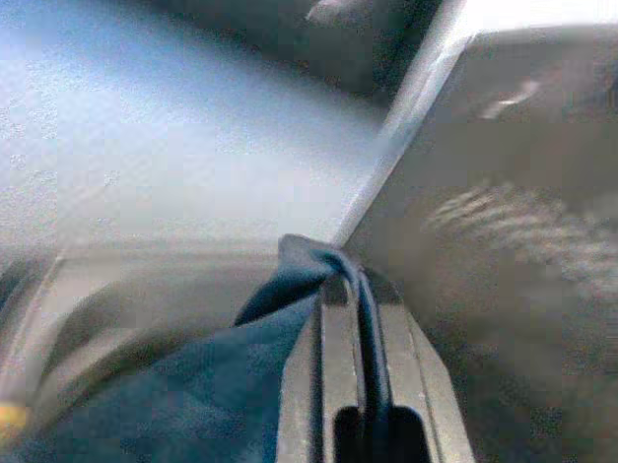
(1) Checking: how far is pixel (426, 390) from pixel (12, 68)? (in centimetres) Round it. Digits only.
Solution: 41
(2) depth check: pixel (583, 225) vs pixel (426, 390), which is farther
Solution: pixel (583, 225)
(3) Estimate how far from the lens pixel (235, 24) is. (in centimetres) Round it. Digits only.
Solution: 41
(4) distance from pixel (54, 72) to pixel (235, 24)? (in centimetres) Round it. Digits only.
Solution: 18
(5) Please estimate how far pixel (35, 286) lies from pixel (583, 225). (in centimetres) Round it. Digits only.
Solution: 37
